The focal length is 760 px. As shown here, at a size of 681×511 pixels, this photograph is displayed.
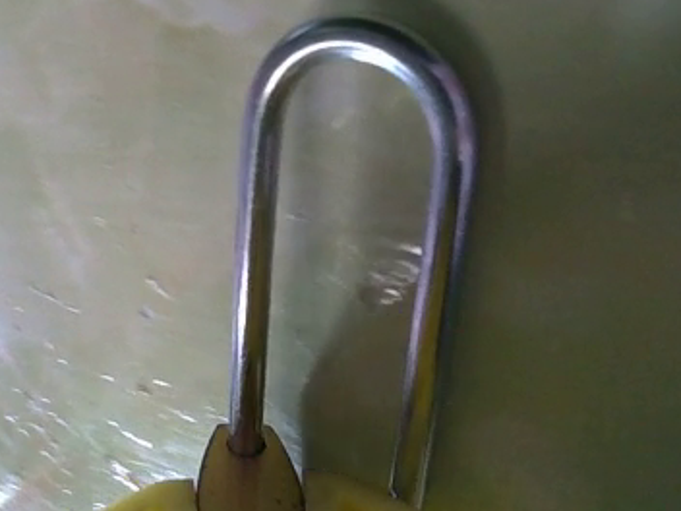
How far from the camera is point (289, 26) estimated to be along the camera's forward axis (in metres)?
0.077

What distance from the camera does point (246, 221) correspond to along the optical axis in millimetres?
84

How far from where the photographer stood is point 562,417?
7.5 cm

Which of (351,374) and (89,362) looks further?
(89,362)

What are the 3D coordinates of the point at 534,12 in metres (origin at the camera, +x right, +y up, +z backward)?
(0.015, 0.020, -0.062)

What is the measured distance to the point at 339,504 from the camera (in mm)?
84

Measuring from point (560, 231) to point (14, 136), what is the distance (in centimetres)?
9.0

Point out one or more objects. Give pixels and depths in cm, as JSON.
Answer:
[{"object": "padlock", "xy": [248, 337], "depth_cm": 9.0}]

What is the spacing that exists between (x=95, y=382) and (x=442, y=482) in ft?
0.222

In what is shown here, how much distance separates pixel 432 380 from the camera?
0.081 meters

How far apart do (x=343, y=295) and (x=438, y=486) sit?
0.078ft

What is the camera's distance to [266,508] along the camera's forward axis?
0.281ft

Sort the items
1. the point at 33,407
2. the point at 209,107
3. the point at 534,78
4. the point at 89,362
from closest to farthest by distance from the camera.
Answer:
the point at 534,78 < the point at 209,107 < the point at 89,362 < the point at 33,407

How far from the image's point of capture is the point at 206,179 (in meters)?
0.093

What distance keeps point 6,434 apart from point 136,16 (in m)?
0.111

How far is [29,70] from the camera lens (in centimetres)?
10.8

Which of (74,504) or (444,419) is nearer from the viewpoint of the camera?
(444,419)

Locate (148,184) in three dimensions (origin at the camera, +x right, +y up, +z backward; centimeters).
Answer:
(-2.6, 1.0, -10.0)
